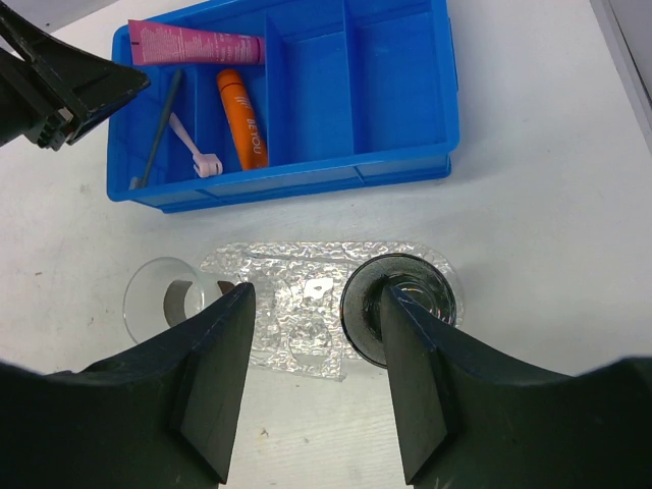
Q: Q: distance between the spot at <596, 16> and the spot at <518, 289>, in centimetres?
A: ~27 centimetres
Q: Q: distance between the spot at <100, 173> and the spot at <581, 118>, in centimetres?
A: ~56 centimetres
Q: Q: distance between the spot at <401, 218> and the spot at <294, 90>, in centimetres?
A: ~19 centimetres
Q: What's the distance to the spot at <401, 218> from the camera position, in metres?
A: Estimated at 0.41 metres.
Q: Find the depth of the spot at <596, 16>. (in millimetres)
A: Maybe 381 millimetres.
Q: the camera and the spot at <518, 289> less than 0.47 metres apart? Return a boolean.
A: True
